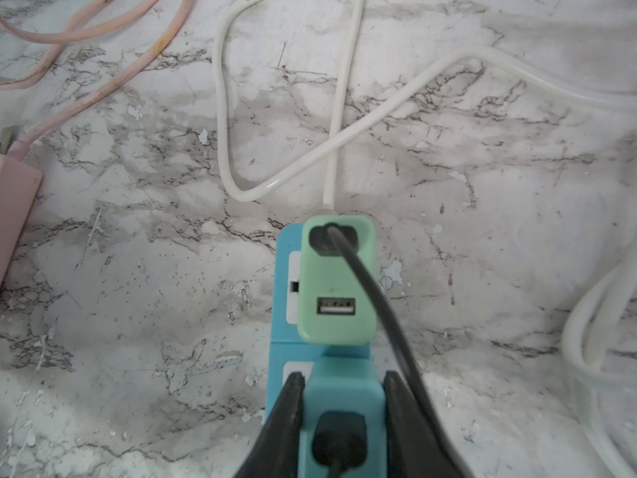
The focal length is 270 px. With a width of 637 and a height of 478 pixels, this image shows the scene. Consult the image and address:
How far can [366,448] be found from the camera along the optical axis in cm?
6.7

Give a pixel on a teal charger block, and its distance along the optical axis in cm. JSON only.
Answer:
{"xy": [341, 397], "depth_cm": 7.7}

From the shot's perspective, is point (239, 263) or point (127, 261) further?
point (127, 261)

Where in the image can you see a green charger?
[337,285]

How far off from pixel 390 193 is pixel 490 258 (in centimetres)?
6.7

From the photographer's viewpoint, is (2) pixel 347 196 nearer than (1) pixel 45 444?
Yes

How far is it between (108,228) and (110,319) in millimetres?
68

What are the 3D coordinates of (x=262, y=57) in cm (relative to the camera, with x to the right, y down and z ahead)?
(-4.5, -14.0, 22.4)

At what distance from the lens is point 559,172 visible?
0.143 meters

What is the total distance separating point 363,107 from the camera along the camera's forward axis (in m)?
0.187

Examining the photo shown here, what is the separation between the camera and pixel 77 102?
0.265 m

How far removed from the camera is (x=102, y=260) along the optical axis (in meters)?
0.222

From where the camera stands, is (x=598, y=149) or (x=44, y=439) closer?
(x=598, y=149)

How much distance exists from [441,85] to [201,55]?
208 mm

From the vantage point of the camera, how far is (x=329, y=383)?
80 mm

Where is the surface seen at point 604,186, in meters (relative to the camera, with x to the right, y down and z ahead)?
(0.156, -0.027, 0.135)

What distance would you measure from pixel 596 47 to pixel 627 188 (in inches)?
3.40

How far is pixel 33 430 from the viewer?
0.668 ft

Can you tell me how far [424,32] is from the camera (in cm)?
18.7

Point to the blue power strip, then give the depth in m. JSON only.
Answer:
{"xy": [281, 297], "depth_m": 0.116}
